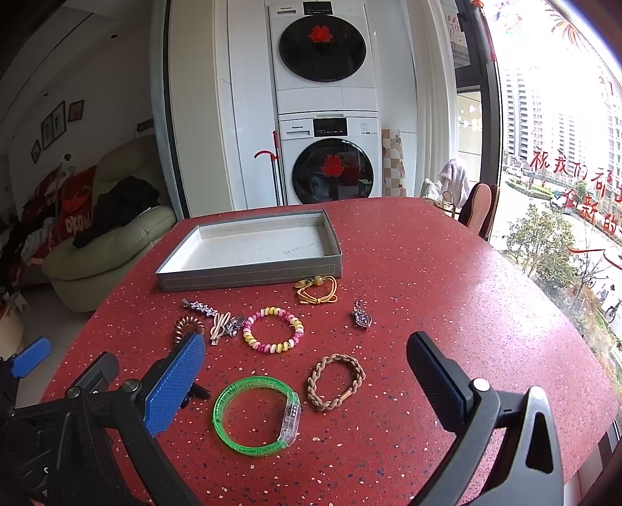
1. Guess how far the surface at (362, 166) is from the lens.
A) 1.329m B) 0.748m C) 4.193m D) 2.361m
A) 1.329m
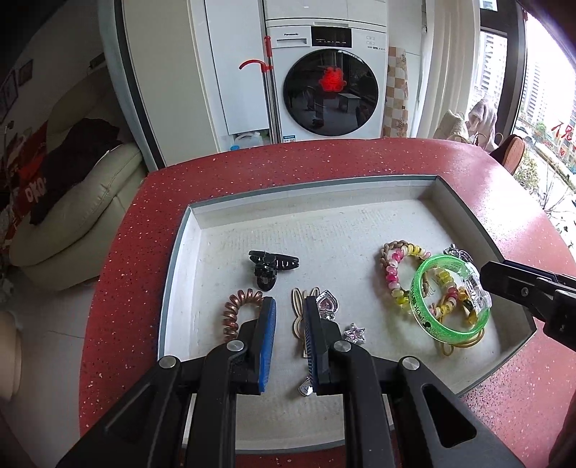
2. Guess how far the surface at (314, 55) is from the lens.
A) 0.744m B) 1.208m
A) 0.744m
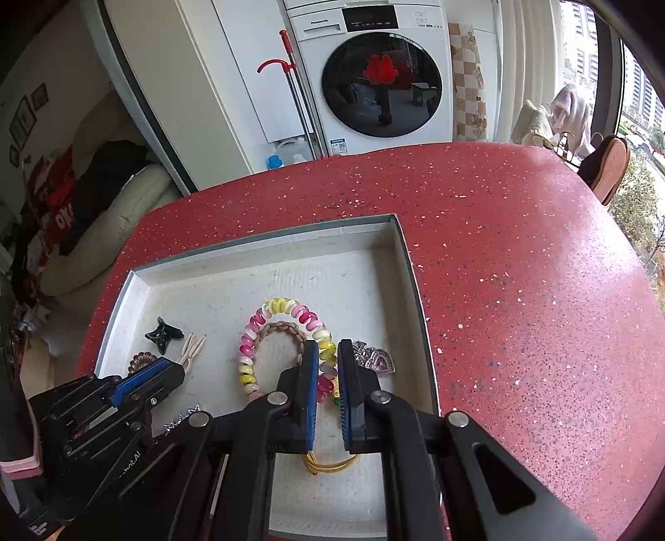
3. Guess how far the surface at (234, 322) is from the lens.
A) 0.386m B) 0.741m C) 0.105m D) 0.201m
D) 0.201m
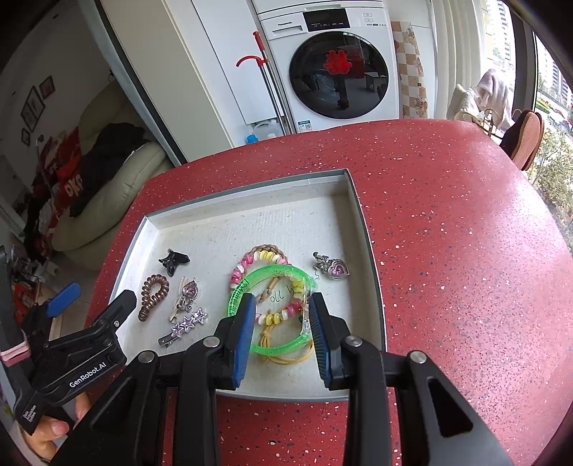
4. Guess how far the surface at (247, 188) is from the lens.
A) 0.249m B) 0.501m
A) 0.249m
